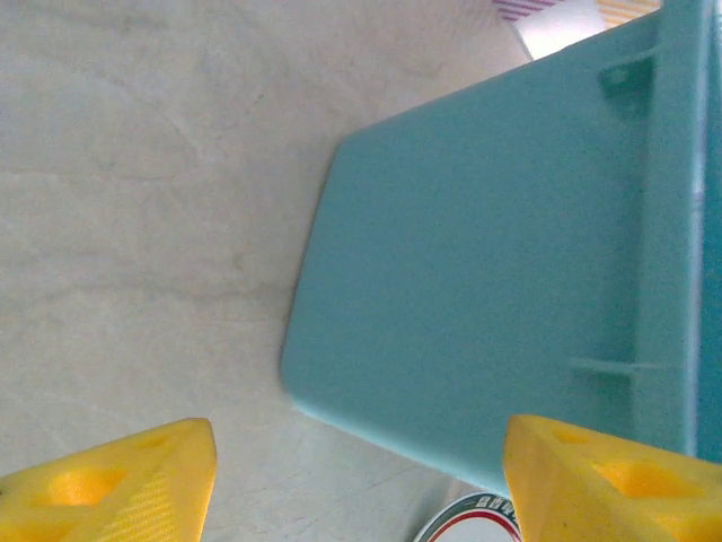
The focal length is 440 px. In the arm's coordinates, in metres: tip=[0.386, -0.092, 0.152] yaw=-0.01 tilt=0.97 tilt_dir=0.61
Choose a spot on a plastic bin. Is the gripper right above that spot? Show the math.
Plastic bin: at (502, 264)
Going straight down, the gripper lands at: (110, 372)
Error right in the image ~ 0.090 m
Error up in the image ~ 0.041 m
Image right, in the arm's axes = (cos(yaw), sin(yaw)) = (cos(-0.01), sin(-0.01)) = (1.000, -0.010)
Image up, in the arm's axes = (-sin(yaw), cos(yaw)) = (0.010, 1.000)
Move = error right * image right + error up * image up = 0.090 * (1.000, -0.010) + 0.041 * (0.010, 1.000) = (0.090, 0.040) m
Target = tip + move = (0.386, -0.092) + (0.090, 0.040) = (0.476, -0.052) m
Distance to move = sqrt(0.090**2 + 0.040**2) = 0.098 m
Lined up (within 0.02 m)? 0.098 >= 0.02, so no
